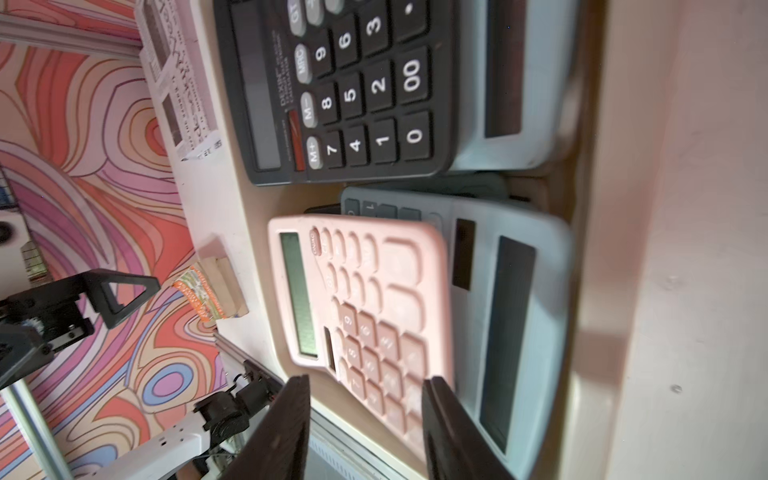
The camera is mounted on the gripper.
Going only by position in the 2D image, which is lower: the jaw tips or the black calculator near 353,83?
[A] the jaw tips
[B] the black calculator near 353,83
[A]
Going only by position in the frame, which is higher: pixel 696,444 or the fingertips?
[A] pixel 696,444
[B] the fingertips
[B]
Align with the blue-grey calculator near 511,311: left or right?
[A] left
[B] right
[B]
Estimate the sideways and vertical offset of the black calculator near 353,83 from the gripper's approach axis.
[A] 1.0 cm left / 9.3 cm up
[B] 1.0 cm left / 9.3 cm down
[A]
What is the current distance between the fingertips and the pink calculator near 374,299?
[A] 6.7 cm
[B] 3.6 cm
[A]
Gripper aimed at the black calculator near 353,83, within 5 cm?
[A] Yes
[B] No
[B]
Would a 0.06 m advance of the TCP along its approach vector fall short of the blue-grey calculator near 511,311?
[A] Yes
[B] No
[B]
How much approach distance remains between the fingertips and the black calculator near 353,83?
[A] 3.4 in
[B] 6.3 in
[A]
